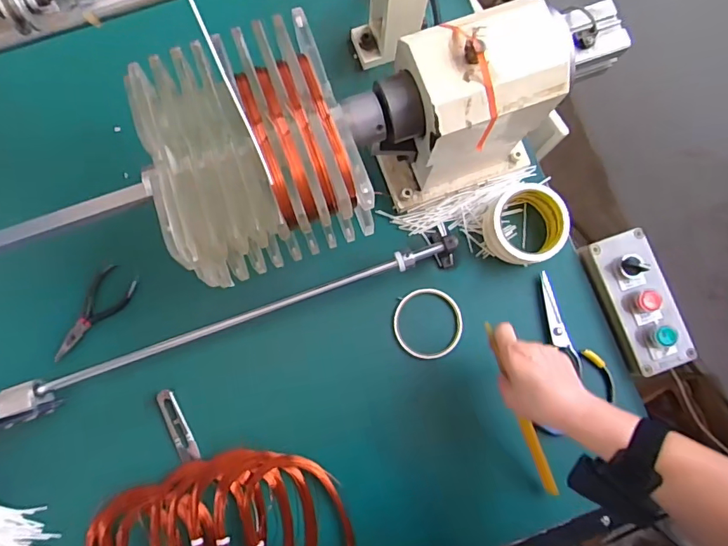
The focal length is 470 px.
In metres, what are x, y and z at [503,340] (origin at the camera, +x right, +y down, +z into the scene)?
(0.146, 0.070, 0.493)

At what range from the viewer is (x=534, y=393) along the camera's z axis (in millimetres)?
461

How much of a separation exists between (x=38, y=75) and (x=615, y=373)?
89.1 cm

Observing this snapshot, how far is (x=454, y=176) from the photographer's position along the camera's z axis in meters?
0.608

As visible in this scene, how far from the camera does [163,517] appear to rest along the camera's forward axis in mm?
552

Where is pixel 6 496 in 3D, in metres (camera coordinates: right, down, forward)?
(-0.481, 0.300, 0.637)

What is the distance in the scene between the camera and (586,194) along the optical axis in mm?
1448

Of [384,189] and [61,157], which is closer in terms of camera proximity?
[384,189]

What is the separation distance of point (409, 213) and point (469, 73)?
0.733 feet

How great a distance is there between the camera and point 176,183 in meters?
0.390

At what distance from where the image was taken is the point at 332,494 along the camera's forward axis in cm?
57.1

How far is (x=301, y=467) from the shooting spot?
0.576 meters

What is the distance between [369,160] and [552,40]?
0.269 meters

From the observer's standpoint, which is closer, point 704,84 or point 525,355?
point 525,355

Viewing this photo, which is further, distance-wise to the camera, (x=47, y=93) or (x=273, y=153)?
(x=47, y=93)

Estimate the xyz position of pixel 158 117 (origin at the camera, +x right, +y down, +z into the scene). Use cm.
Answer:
(-17.8, -13.5, 41.1)

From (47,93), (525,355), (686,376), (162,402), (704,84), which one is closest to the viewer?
(525,355)

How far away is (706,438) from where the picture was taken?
1295mm

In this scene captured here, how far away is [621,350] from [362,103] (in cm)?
45.6

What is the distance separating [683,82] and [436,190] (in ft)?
3.745

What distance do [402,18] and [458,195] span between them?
0.219m

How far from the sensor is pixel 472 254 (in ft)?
2.032

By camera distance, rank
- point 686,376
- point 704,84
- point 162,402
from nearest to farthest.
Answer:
point 162,402 → point 704,84 → point 686,376
